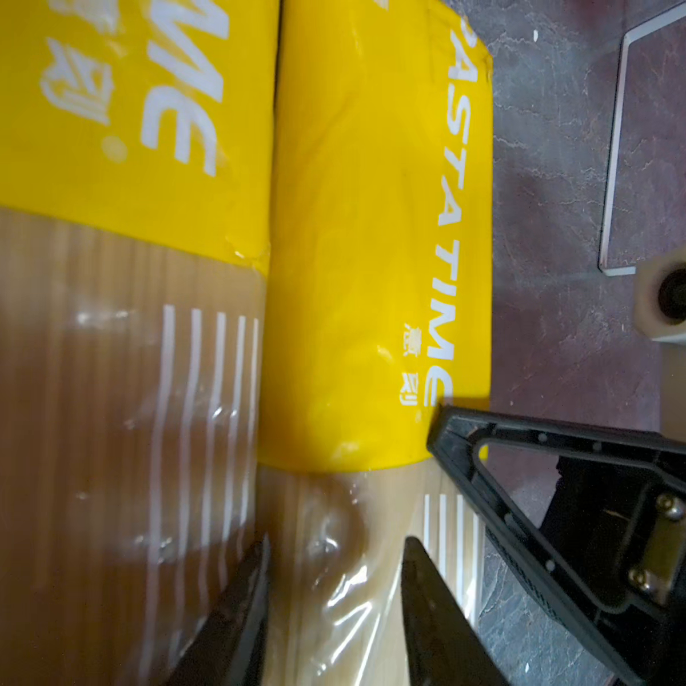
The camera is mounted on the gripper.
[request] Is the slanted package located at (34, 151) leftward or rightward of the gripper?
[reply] Left, no doubt.
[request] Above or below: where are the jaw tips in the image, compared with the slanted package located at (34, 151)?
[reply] In the image, the jaw tips are below the slanted package located at (34, 151).
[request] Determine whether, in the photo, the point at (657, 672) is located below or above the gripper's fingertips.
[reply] The point at (657, 672) appears below the gripper's fingertips in the photo.
